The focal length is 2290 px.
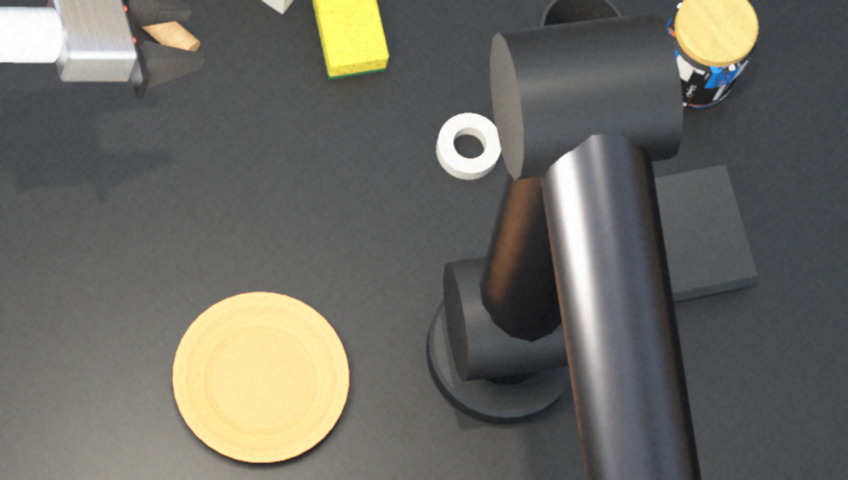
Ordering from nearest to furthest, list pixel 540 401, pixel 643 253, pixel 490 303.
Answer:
pixel 643 253, pixel 490 303, pixel 540 401

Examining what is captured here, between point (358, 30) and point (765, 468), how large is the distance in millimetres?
551

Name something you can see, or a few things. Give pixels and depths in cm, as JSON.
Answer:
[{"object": "jar", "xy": [711, 46], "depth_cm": 207.6}]

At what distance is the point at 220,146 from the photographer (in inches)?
83.43

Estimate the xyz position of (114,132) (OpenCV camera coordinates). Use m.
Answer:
(-0.286, -0.099, 2.113)

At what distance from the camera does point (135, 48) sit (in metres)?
1.811

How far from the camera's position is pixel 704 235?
210.5cm

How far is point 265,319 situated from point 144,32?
304mm

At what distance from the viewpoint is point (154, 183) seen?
2.101 m

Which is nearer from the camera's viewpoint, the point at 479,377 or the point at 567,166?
the point at 567,166

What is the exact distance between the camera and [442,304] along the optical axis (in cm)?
205.8

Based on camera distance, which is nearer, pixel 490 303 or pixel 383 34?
pixel 490 303

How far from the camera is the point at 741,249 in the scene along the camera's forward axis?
210.4 centimetres

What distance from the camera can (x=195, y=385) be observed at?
203.4cm

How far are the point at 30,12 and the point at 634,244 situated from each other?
53.8 centimetres

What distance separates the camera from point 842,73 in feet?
7.236

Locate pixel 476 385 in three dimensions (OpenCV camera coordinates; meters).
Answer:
(0.047, 0.130, 2.036)

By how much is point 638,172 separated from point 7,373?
711mm
